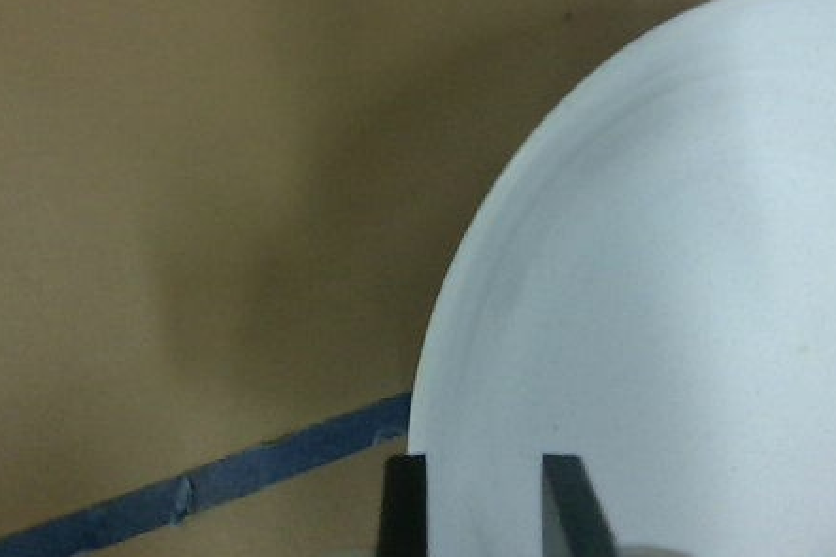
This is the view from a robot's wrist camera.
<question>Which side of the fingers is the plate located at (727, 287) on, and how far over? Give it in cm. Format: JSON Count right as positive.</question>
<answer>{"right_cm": 6.5}</answer>
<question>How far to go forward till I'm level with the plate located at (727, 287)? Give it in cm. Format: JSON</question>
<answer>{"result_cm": 6.3}</answer>
